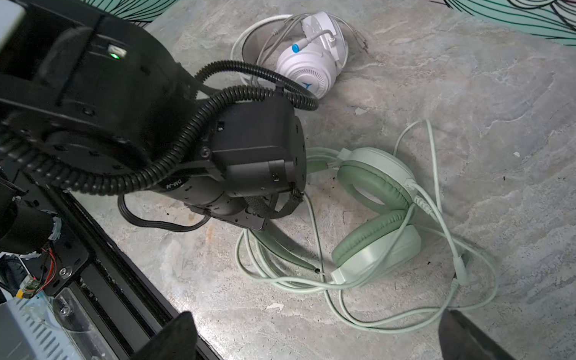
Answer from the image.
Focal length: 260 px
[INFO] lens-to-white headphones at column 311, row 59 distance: 38.8 cm
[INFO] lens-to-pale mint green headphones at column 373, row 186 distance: 30.9 cm
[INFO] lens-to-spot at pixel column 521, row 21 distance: 44.4 cm
